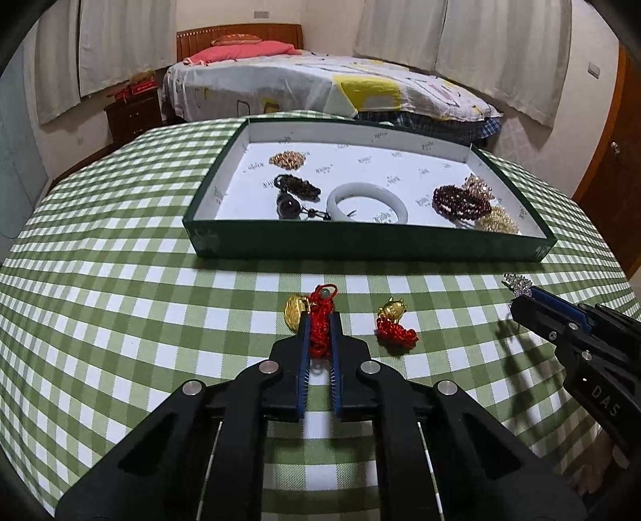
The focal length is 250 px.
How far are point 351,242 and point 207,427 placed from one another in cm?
12.9

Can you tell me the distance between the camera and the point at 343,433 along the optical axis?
98mm

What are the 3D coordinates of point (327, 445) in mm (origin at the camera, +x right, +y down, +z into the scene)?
(3, 89, 94)

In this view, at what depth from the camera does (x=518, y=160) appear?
1.163 metres

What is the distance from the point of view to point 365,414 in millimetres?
65

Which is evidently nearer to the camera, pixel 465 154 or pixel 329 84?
pixel 465 154

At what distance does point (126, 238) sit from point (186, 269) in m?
0.084

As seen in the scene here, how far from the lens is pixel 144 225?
0.182 meters

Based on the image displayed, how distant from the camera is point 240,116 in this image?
72.0 cm

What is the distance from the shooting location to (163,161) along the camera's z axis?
0.266 metres

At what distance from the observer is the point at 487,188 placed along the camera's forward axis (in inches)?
9.30

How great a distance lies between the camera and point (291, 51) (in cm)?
157.0

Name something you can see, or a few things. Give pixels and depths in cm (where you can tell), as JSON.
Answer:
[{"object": "red knotted tassel", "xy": [392, 327], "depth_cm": 12.7}, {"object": "gold pendant charm", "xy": [293, 313]}, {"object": "pale jade bangle", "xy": [367, 202]}, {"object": "dark red beaded bracelet", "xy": [461, 202]}, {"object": "green-and-white checked tabletop", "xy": [120, 281], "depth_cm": 14.2}]

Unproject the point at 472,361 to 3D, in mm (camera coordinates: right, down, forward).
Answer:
(95, 64, 124)

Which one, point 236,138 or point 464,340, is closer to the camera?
point 464,340

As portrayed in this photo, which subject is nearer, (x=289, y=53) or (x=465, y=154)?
(x=465, y=154)

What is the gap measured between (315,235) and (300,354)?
0.080m

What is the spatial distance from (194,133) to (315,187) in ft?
0.850
